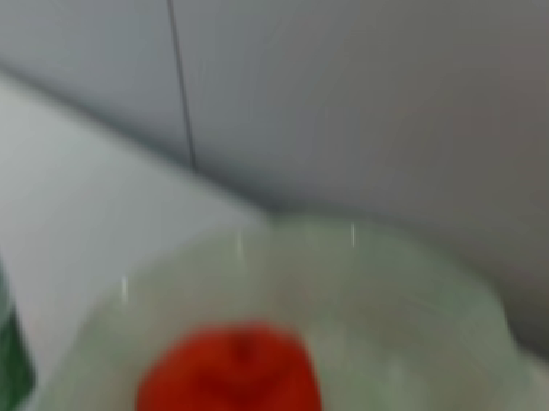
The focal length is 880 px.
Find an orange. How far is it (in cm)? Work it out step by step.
Position in the image: (231, 381)
Edge pixels: (144, 377), (315, 377)
Size in the image = 315 − 144 = 171 px
Physical size ≈ 8.2 cm
Distance = focal length × physical size ÷ size in the image = 880 × 8.2 ÷ 171 = 42.2 cm
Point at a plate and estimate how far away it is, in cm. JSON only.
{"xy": [462, 318], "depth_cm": 44.4}
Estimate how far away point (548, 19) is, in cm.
38.5
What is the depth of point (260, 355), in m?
0.414
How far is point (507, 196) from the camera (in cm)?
44.9
